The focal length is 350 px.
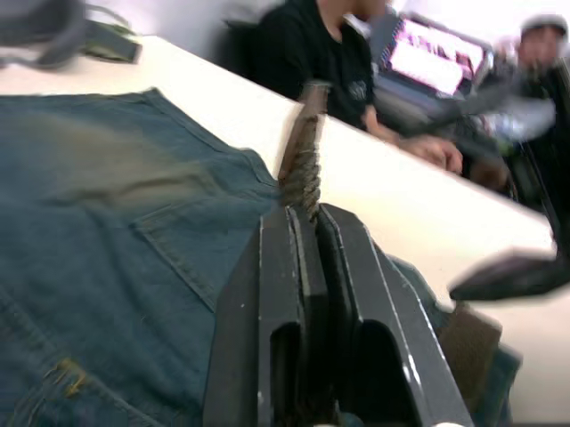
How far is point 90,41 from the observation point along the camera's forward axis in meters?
0.46

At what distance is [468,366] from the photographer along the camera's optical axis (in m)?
0.20

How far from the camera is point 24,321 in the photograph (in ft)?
0.55

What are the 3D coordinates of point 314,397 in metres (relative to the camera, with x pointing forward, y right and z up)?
(0.067, 0.006, -0.035)

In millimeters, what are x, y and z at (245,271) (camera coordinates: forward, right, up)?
(67, -7, -11)

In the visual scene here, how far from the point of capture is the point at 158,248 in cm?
23.3

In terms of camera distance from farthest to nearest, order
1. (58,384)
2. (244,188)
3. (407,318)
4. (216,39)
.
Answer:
1. (216,39)
2. (244,188)
3. (58,384)
4. (407,318)

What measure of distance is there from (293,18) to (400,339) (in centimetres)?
94.1

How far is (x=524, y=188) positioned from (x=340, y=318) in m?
0.16

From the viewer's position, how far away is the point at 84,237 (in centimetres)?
21.8

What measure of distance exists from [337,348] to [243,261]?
0.02m

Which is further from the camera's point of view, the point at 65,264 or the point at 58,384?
the point at 65,264

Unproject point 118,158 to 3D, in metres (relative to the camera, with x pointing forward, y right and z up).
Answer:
(0.315, -0.147, 0.047)

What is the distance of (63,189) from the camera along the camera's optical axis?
0.26 m

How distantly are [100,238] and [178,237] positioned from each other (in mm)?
49

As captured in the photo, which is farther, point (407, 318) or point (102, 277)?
point (102, 277)

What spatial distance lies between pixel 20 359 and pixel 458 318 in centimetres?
24.1

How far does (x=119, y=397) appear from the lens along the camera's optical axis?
0.15 meters

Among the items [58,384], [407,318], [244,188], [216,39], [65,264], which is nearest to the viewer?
[407,318]

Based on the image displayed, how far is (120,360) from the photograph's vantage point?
0.17 meters

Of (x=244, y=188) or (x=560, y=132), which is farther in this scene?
(x=244, y=188)

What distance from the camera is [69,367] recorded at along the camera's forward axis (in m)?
0.16

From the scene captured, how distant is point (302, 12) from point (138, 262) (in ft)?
2.79
